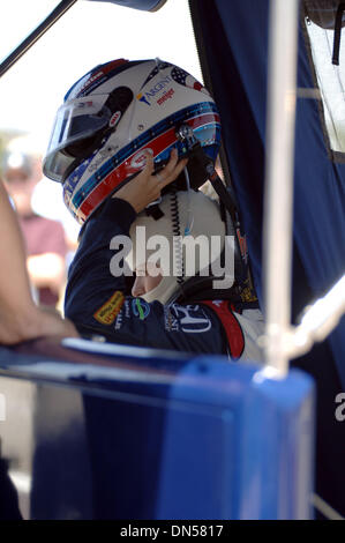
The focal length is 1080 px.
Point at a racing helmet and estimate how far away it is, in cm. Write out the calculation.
Location: (126, 128)
Edge pixels: (45, 175), (200, 84)
Size in the image = sqrt((200 - 45)^2 + (175 - 84)^2) = 180 px
Actual size: about 31.0 cm
Distance from the camera = focal length * actual size / size in the image = 1080 * 31.0 / 180 = 186.0 cm
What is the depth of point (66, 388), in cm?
120.3
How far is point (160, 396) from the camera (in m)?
1.147
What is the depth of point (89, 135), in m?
1.841
